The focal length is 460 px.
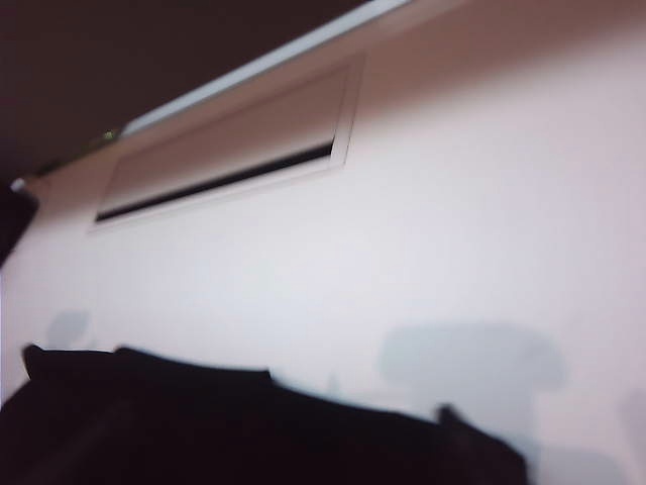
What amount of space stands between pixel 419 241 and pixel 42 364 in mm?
387

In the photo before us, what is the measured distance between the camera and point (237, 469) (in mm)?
265

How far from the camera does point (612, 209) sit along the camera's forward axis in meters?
0.220

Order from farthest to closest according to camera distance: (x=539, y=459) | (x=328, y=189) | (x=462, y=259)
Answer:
(x=328, y=189) → (x=462, y=259) → (x=539, y=459)

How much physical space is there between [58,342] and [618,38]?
0.559 meters

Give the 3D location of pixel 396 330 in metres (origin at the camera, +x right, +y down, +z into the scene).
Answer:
(0.038, 0.051, 0.261)

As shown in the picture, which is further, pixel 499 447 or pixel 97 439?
pixel 97 439

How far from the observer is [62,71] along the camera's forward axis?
0.506m

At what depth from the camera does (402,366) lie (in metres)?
0.249

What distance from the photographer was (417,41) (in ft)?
1.180

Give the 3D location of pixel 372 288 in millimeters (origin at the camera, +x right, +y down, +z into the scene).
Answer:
(27, 29, 283)

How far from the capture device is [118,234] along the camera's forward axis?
0.524 meters

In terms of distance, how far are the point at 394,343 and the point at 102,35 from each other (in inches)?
16.07

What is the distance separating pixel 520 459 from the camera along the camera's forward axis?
0.197m

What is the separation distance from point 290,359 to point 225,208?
175mm

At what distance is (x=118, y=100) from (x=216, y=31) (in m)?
0.190

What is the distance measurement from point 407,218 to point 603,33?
0.153 m

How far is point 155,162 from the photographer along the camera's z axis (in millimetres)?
552

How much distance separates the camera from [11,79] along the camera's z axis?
52.9 cm

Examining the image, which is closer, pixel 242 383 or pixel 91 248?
pixel 242 383

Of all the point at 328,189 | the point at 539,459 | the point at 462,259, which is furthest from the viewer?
the point at 328,189

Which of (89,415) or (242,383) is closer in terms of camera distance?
(242,383)

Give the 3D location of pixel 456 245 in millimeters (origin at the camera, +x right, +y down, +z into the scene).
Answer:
(73, 2, 261)
